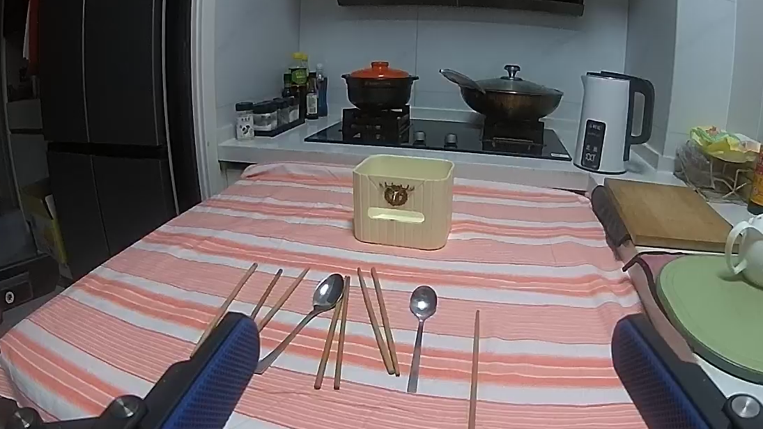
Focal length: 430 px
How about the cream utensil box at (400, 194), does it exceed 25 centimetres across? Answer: no
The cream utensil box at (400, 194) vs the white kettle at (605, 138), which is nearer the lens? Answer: the cream utensil box
